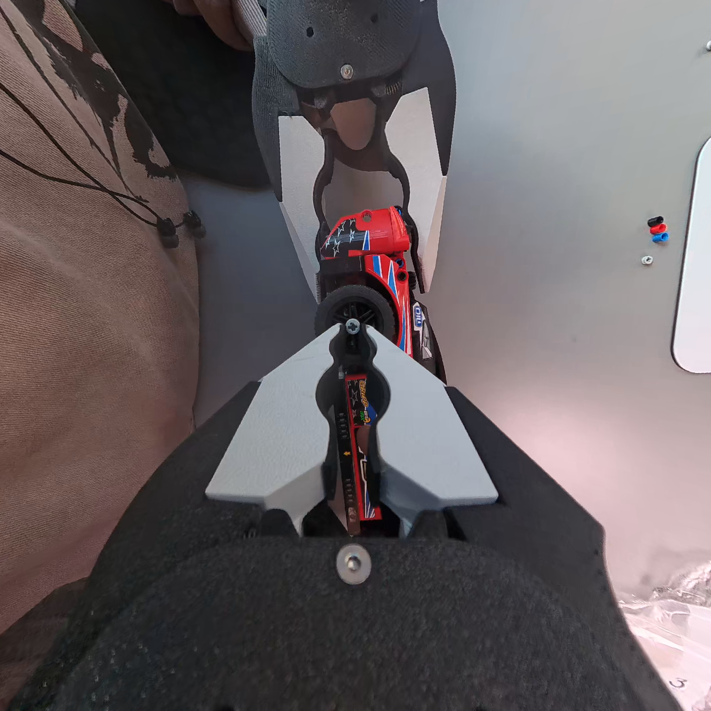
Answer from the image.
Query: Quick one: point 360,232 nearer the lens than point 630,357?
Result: yep
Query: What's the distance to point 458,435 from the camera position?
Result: 7.8 cm
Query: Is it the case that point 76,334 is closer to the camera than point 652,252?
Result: yep
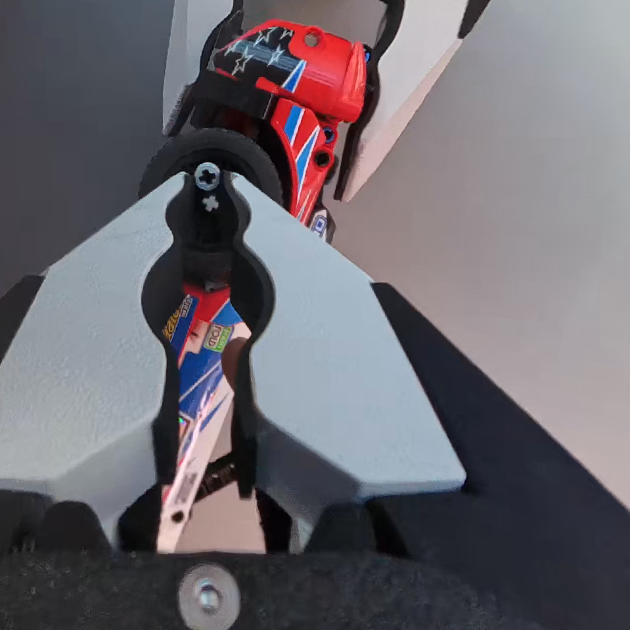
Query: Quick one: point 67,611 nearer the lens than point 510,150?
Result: yep
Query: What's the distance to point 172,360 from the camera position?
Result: 7.9 cm
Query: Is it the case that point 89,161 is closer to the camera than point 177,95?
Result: nope
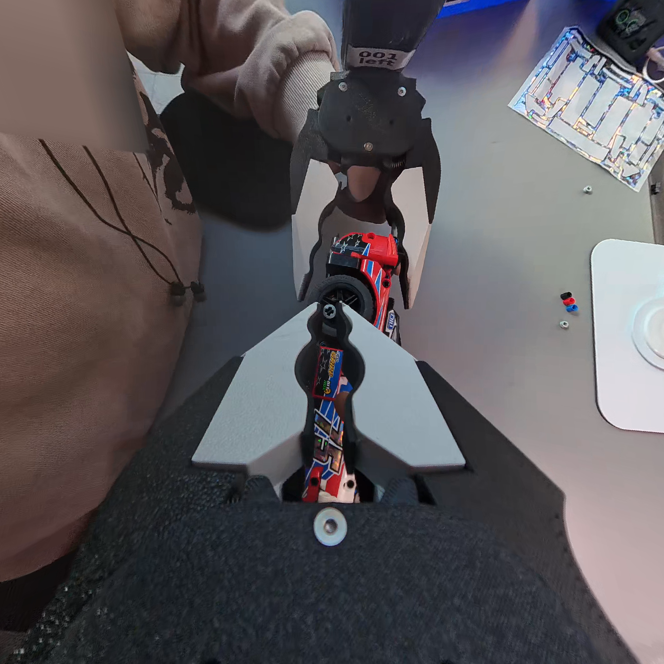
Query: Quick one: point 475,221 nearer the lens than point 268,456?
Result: nope
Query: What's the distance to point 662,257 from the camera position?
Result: 34.5 cm
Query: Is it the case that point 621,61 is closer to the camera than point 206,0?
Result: nope
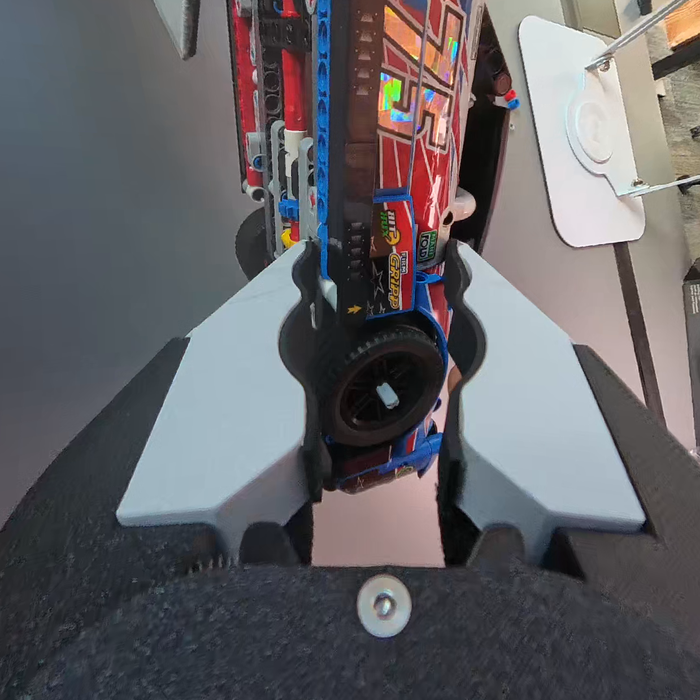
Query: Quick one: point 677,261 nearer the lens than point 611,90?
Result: nope
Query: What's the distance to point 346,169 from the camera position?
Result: 10.9 cm
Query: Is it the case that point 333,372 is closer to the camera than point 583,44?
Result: yep
